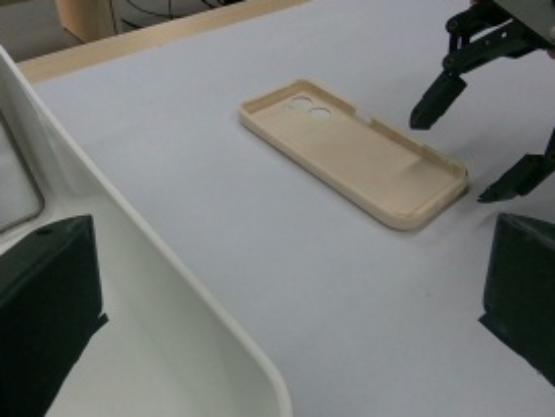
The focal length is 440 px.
nearer item, the tray at x=165, y=295 vs the case at x=350, y=151 ... the tray
pixel x=417, y=200 depth estimate ... 11.7in
pixel x=177, y=25 camera depth ... 21.0in
camera-to-pixel x=427, y=243 distance ... 10.7in
camera range to pixel x=381, y=82 ... 16.3in
distance from camera to pixel x=265, y=137 ... 13.1in
pixel x=147, y=143 distance from lens ... 12.8in
